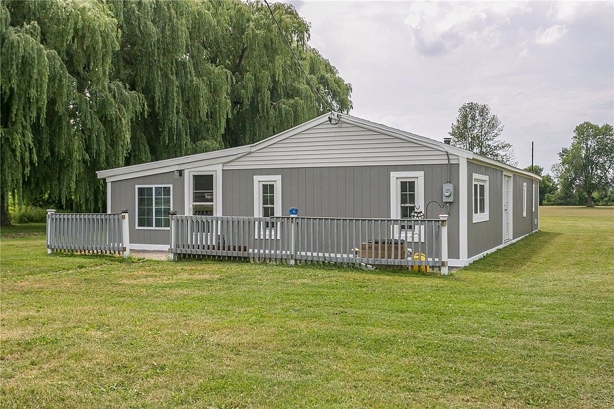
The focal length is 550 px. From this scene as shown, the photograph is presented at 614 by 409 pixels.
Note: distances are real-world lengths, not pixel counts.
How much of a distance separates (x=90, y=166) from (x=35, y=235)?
3263 millimetres

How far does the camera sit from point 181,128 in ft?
64.2

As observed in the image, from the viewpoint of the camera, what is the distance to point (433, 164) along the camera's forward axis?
10820mm

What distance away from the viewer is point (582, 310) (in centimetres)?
623

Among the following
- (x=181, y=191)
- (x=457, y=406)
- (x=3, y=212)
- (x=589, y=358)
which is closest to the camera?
(x=457, y=406)

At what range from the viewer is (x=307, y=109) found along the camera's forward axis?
888 inches

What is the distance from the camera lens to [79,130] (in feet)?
55.0

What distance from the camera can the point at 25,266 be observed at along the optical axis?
1005cm

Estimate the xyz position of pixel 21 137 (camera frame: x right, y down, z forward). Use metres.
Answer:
(-7.89, -1.86, 15.23)

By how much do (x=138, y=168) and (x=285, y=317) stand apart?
8919mm

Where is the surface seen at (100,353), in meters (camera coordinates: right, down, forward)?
(-1.72, 1.24, 4.59)

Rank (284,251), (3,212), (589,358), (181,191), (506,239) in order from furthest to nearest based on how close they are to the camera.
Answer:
(3,212), (506,239), (181,191), (284,251), (589,358)

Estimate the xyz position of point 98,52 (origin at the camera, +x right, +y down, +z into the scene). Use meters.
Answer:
(-6.11, -4.46, 16.16)

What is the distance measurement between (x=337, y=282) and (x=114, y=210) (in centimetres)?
801

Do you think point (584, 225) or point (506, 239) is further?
point (584, 225)

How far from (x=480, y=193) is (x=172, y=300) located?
25.7 feet

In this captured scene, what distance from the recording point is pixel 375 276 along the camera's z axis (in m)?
8.78

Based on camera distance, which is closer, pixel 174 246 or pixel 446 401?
pixel 446 401

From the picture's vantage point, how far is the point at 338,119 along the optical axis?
11.7 metres

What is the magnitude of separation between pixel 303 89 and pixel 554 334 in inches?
746

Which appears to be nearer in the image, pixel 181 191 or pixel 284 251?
pixel 284 251

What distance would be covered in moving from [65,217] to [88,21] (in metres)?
6.71

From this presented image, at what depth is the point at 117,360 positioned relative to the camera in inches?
174
